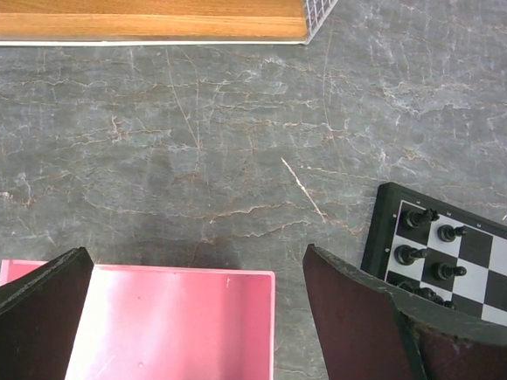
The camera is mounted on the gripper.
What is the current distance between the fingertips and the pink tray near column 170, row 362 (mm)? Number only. 175
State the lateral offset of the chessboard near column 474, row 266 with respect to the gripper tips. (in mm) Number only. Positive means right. 245
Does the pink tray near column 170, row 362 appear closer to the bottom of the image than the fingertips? yes
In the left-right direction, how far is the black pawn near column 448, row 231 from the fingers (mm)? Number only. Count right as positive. 218
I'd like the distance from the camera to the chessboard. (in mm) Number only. 332
